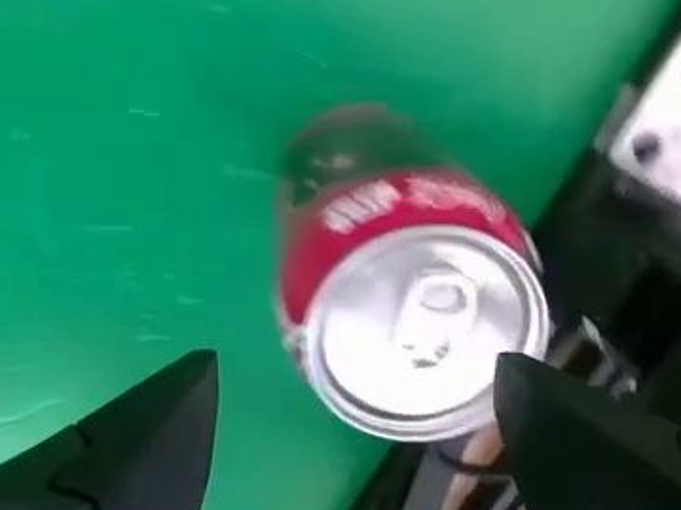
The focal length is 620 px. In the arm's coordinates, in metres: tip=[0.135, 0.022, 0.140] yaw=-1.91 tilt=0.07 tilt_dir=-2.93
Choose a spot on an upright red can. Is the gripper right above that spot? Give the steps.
Upright red can: pixel (420, 328)
Spot straight below the gripper: (352, 339)
Error right in the image ≈ 0.013 m
Error up in the image ≈ 0.002 m
Image right, in the arm's axes = (cos(yaw), sin(yaw)) = (cos(-1.91), sin(-1.91)) = (-0.333, -0.943)
Image up, in the arm's axes = (-sin(yaw), cos(yaw)) = (0.943, -0.333)
Move = error right · image right + error up · image up = 0.013 · (-0.333, -0.943) + 0.002 · (0.943, -0.333) = (-0.002, -0.013) m
Goal = tip + move = (0.135, 0.022) + (-0.002, -0.013) = (0.133, 0.009) m
Distance to move = √((-0.002)² + (-0.013)²) = 0.013 m
Lined up (within 0.02 m)? 0.013 < 0.02, so yes
